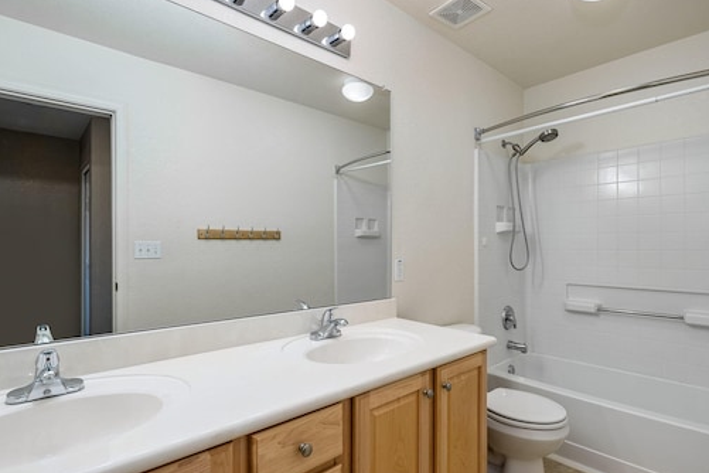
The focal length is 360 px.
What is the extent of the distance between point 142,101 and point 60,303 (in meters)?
0.66

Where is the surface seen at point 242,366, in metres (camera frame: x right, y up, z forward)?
(-0.34, -0.40, 1.10)

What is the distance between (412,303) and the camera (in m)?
1.96

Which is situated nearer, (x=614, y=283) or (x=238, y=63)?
(x=238, y=63)

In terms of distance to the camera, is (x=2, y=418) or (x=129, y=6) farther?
(x=129, y=6)

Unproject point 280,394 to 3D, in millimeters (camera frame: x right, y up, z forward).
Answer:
(-181, -393, 885)

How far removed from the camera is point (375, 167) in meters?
1.83

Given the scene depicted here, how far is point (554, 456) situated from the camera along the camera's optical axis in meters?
2.03

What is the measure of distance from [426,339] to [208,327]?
0.82 metres

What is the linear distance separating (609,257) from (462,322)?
1159 millimetres

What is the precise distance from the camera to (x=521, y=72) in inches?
105

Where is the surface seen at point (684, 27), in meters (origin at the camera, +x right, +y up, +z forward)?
(1.92, 1.21, 2.09)

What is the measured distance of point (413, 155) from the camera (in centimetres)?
199

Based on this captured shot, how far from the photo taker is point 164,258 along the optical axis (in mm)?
1217

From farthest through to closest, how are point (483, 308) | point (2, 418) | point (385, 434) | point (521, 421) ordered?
point (483, 308) → point (521, 421) → point (385, 434) → point (2, 418)

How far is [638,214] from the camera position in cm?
234

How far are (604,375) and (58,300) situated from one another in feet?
9.77

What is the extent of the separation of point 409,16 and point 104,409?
2.17 m

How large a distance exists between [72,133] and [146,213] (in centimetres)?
29

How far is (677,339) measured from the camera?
2.17 meters

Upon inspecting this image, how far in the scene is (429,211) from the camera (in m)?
2.08

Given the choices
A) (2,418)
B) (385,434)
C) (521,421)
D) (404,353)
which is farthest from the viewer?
(521,421)
